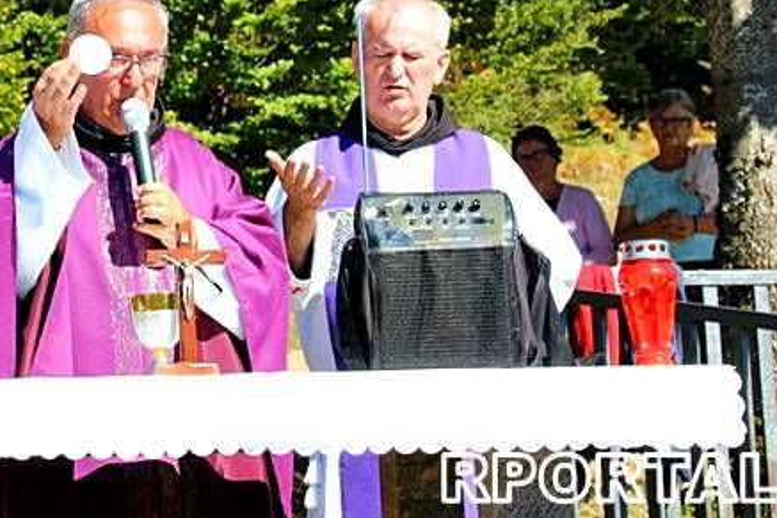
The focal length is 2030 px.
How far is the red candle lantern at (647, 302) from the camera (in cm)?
396.5
